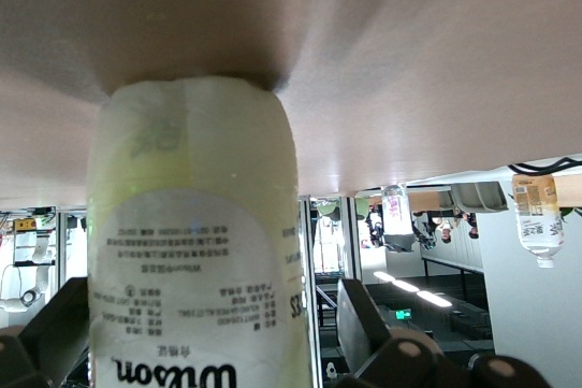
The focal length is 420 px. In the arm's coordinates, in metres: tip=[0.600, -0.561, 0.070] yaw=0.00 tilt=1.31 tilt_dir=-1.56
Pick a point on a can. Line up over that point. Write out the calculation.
Can: pixel (190, 236)
Going straight down, the gripper lands at: (205, 107)
Error right in the picture: about -0.001 m
Error up in the picture: about 0.059 m (as if seen from straight overhead; perspective puts the point's pixel below the landing spot)
Picture right, in the arm's axes = (cos(yaw), sin(yaw)) = (cos(0.00), sin(0.00)) = (1.000, 0.000)
Picture up, in the arm's axes = (-sin(yaw), cos(yaw)) = (0.000, 1.000)
Move = error right * picture right + error up * picture up = -0.001 * (1.000, 0.000) + 0.059 * (0.000, 1.000) = (-0.001, 0.059) m
Target = tip + move = (0.600, -0.561) + (-0.001, 0.059) = (0.599, -0.502) m
Length of the move = sqrt((-0.001)^2 + 0.059^2) = 0.059 m
Already lined up (within 0.02 m)? 0.059 >= 0.02, so no
